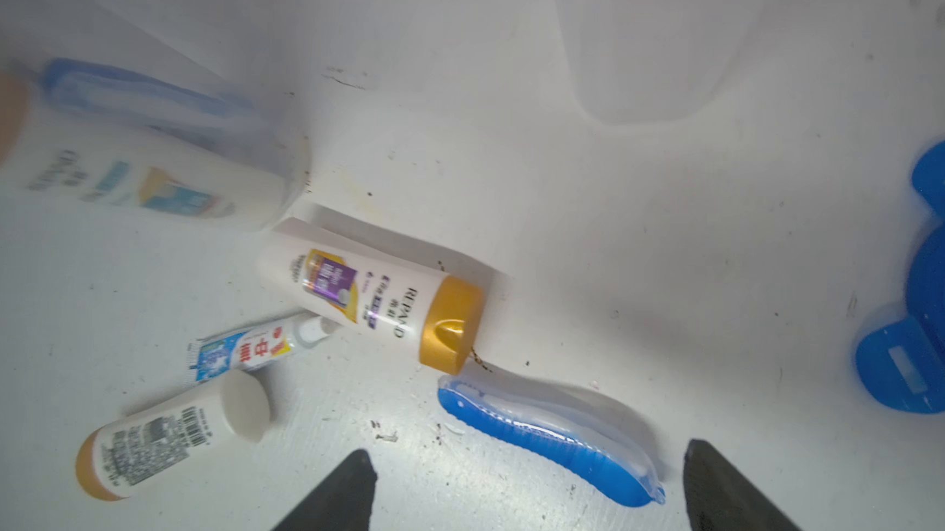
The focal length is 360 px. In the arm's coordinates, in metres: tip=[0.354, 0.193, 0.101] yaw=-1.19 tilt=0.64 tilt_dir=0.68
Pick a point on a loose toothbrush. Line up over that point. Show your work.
Loose toothbrush: at (550, 438)
Where the gripper would land: (546, 399)
Gap right in the picture ~ 0.003 m
Gap up in the picture ~ -0.013 m
Picture right, in the arm's axes = (cos(yaw), sin(yaw)) = (cos(-1.19), sin(-1.19)) = (0.372, -0.928)
Picture up, in the arm's axes = (-sin(yaw), cos(yaw)) = (0.928, 0.372)
Move = gap right * picture right + gap up * picture up = 0.003 * (0.372, -0.928) + (-0.013) * (0.928, 0.372) = (-0.011, -0.008) m
New position = tip + move = (0.354, 0.193) + (-0.011, -0.008) = (0.343, 0.185) m
Length of the move = sqrt((-0.011)**2 + (-0.008)**2) = 0.014 m
Lined up before moving (within 0.02 m)? 0.014 < 0.02, so yes
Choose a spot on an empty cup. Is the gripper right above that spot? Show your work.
Empty cup: at (639, 86)
Where the gripper would land: (546, 399)
Gap right in the picture ~ 0.048 m
Gap up in the picture ~ 0.142 m
Picture right, in the arm's axes = (cos(yaw), sin(yaw)) = (cos(-1.19), sin(-1.19)) = (0.372, -0.928)
Picture up, in the arm's axes = (-sin(yaw), cos(yaw)) = (0.928, 0.372)
Move = gap right * picture right + gap up * picture up = 0.048 * (0.372, -0.928) + 0.142 * (0.928, 0.372) = (0.150, 0.008) m
New position = tip + move = (0.354, 0.193) + (0.150, 0.008) = (0.504, 0.201) m
Length of the move = sqrt(0.150**2 + 0.008**2) = 0.150 m
Lined up (within 0.02 m)? 0.150 >= 0.02, so no
